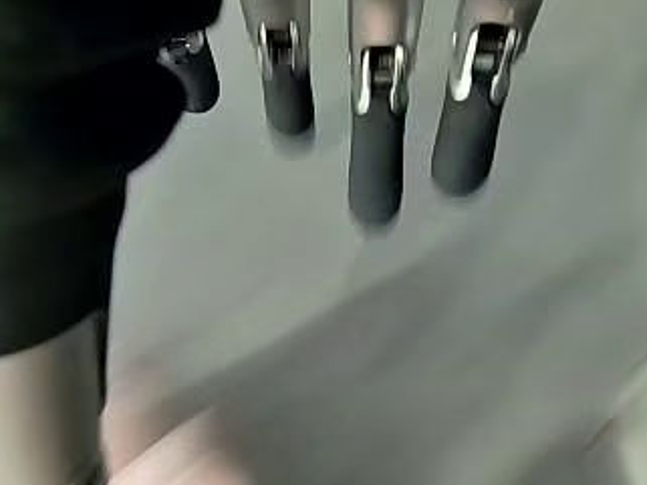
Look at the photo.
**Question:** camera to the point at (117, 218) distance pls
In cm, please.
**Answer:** 7.4 cm

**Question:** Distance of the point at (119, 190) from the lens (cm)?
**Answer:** 7.1 cm

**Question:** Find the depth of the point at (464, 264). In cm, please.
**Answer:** 32.6 cm

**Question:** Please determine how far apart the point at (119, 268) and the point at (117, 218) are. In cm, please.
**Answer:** 16.0 cm

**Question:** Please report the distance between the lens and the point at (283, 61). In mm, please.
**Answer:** 158 mm

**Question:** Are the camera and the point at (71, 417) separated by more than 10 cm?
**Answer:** no

